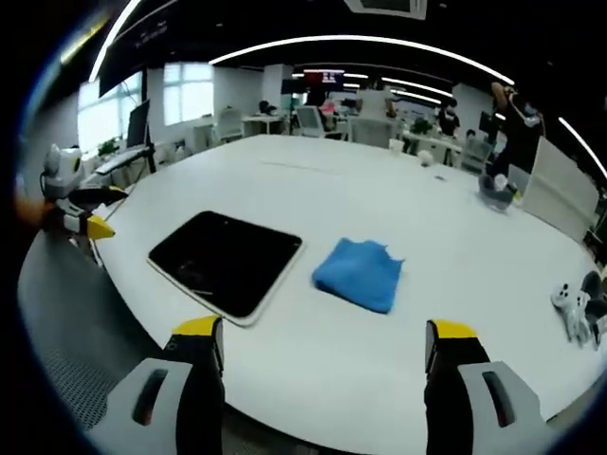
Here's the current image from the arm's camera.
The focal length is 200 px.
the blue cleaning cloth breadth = 9.7 centimetres.
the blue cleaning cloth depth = 23.2 centimetres.
